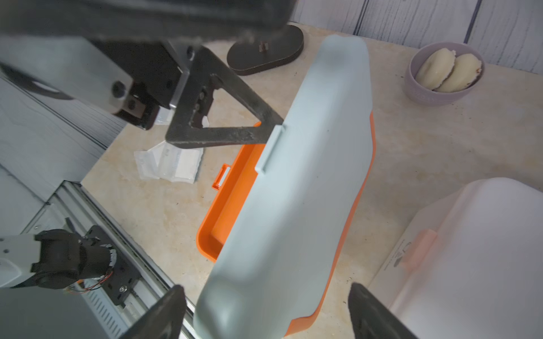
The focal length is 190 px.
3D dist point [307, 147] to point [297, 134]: 1.0 cm
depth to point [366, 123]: 17.2 cm
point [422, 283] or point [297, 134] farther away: Point [422, 283]
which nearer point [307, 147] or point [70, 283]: Point [307, 147]
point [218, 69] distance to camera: 12.3 cm
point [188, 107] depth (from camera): 12.2 cm
